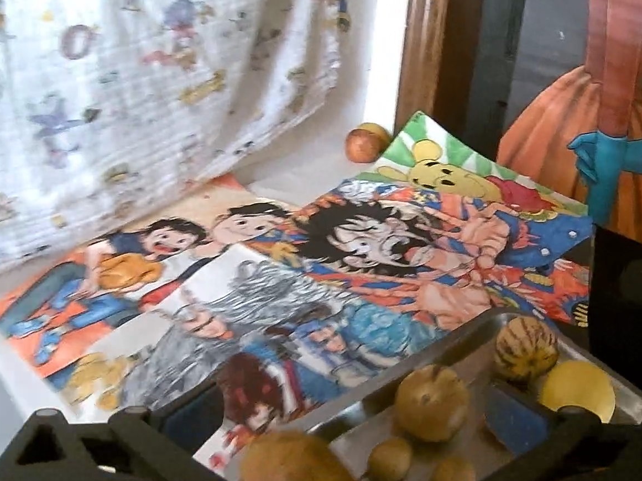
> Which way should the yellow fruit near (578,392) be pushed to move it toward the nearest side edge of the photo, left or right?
Right.
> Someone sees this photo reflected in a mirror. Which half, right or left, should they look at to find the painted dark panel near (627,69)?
Left.
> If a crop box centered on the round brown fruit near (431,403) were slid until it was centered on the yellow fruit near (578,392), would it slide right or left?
Right.
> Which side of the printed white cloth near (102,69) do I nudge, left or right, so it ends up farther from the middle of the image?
Right.
